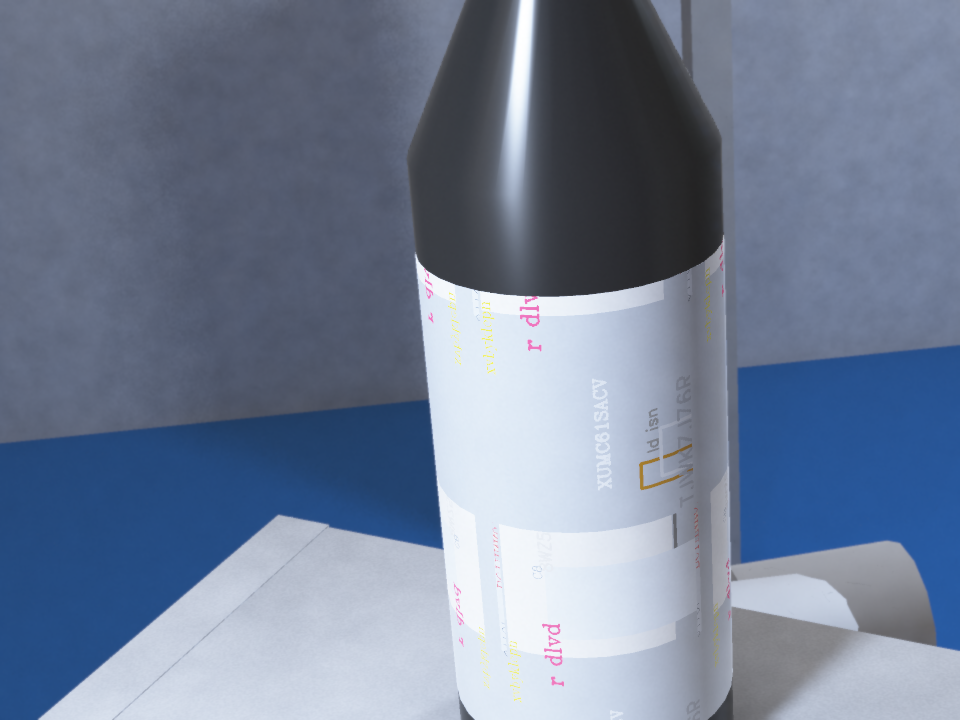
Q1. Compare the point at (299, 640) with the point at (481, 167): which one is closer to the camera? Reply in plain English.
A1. The nearer one is the point at (481, 167).

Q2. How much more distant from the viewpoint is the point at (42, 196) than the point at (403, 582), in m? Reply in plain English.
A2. 3.19m.

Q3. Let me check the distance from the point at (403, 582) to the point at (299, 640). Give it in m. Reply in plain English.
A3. 0.04m

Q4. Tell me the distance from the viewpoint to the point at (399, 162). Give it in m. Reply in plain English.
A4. The point at (399, 162) sits about 3.71m away.

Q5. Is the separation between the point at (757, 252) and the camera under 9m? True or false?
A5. true

